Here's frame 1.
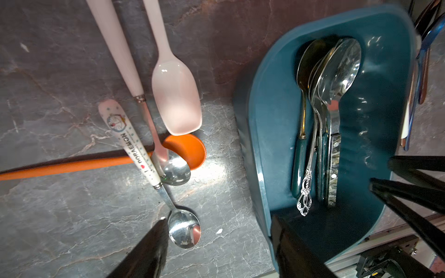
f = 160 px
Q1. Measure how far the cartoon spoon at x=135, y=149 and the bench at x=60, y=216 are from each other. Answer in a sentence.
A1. The vector from the cartoon spoon at x=135, y=149 to the bench at x=60, y=216 has a length of 10.4 centimetres.

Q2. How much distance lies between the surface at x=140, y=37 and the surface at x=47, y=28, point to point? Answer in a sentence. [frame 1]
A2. A straight line from the surface at x=140, y=37 to the surface at x=47, y=28 would be 6.1 centimetres long.

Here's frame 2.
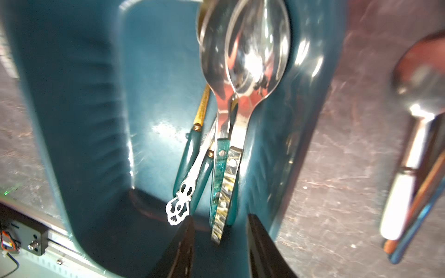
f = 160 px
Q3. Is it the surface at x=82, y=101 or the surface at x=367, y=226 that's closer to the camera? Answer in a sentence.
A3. Between the surface at x=82, y=101 and the surface at x=367, y=226, the one that comes first in depth is the surface at x=82, y=101.

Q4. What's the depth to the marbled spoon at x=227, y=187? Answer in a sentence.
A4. As far as I can tell, the marbled spoon at x=227, y=187 is 14.7 centimetres from the camera.

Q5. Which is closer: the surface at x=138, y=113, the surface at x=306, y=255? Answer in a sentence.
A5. For the surface at x=138, y=113 versus the surface at x=306, y=255, closer to the camera is the surface at x=138, y=113.

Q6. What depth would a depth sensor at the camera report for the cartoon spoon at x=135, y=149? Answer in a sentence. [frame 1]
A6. Looking through the camera, the cartoon spoon at x=135, y=149 is about 13.2 centimetres away.

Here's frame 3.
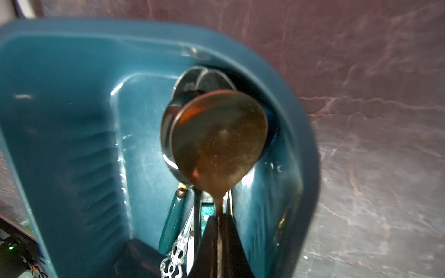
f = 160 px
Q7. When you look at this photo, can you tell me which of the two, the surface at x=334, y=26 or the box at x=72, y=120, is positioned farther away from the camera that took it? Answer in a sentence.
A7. Ranking the surface at x=334, y=26 and the box at x=72, y=120 by depth, the farther comes out as the box at x=72, y=120.

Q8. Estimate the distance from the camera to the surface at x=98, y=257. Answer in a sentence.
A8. The depth of the surface at x=98, y=257 is 16.1 centimetres.

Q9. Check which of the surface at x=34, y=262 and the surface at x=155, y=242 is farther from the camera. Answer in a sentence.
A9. In terms of distance to the camera, between the surface at x=34, y=262 and the surface at x=155, y=242 the larger belongs to the surface at x=34, y=262.

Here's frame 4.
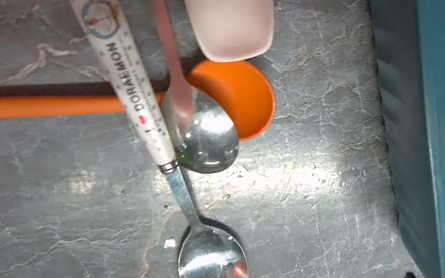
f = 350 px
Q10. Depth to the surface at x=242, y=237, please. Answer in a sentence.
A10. The camera sees the surface at x=242, y=237 at a depth of 21.0 centimetres.

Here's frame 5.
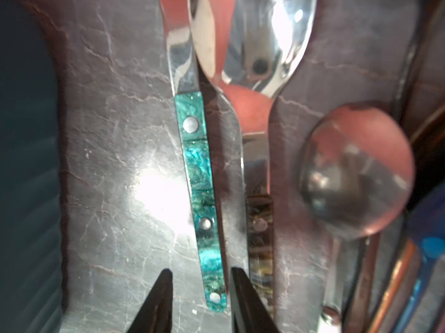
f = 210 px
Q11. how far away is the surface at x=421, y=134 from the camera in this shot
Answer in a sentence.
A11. In camera coordinates, the surface at x=421, y=134 has a depth of 8.2 centimetres.

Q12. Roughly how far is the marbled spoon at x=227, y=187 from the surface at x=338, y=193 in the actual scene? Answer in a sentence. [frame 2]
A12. The marbled spoon at x=227, y=187 and the surface at x=338, y=193 are 11.5 centimetres apart.

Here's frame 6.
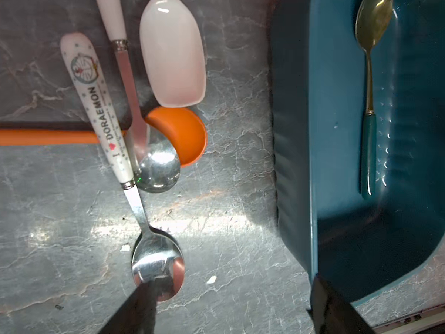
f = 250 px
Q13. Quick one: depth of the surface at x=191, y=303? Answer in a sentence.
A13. Relative to the camera, the surface at x=191, y=303 sits at a depth of 22.2 centimetres.

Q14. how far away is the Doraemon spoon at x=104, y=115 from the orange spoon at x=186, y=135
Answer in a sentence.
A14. In the real scene, the orange spoon at x=186, y=135 and the Doraemon spoon at x=104, y=115 are separated by 5.1 centimetres, point to point.

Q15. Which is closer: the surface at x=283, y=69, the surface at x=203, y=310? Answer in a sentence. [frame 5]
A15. In the comparison between the surface at x=283, y=69 and the surface at x=203, y=310, the closer to the camera is the surface at x=283, y=69.

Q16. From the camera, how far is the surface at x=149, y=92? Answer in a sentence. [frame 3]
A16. The distance from the camera to the surface at x=149, y=92 is 12.7 centimetres.

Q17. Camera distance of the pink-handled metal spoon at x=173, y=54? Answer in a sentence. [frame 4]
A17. Measured from the camera, the pink-handled metal spoon at x=173, y=54 is 15.7 centimetres away.

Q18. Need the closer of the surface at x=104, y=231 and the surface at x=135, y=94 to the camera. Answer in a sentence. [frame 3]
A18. For the surface at x=104, y=231 versus the surface at x=135, y=94, closer to the camera is the surface at x=135, y=94.

